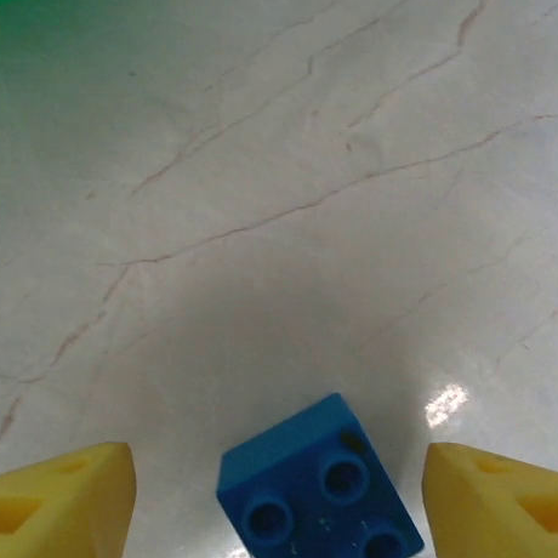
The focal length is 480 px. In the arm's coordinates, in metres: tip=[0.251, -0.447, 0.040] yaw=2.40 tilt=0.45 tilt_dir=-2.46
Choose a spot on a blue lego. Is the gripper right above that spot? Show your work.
Blue lego: pixel (308, 496)
Where the gripper would land: (279, 469)
Gap right in the image ≈ 0.005 m
Gap up in the image ≈ -0.006 m
Image right, in the arm's axes = (cos(yaw), sin(yaw)) = (cos(2.40), sin(2.40)) = (-0.737, 0.675)
Image up, in the arm's axes = (-sin(yaw), cos(yaw)) = (-0.675, -0.737)
Move = gap right * image right + gap up * image up = 0.005 * (-0.737, 0.675) + (-0.006) * (-0.675, -0.737) = (0.000, 0.008) m
New position = tip + move = (0.251, -0.447) + (0.000, 0.008) = (0.251, -0.439) m
Distance to move = sqrt(0.000^2 + 0.008^2) = 0.008 m
Lined up (within 0.02 m)? 0.008 < 0.02, so yes
